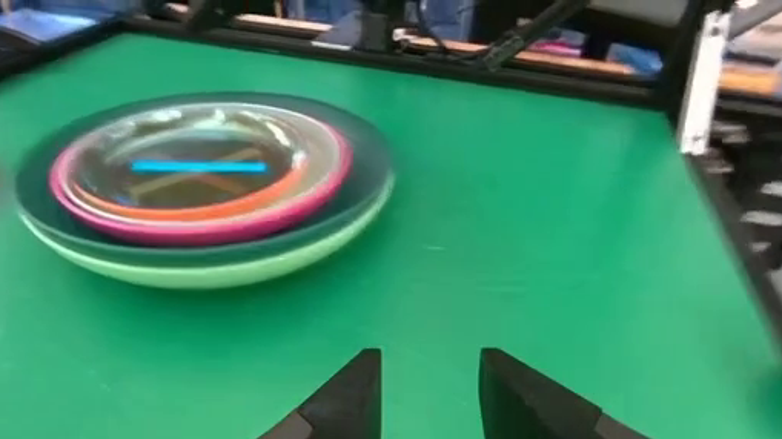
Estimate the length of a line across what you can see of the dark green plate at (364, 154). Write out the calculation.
Real size ≈ 23.4 cm
Edges: (16, 193), (391, 166)
Size in pixels = sqrt((391 - 16)^2 + (193 - 166)^2) = 376 px
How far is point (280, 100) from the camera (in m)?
0.43
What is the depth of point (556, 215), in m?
0.40
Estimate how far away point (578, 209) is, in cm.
41.0
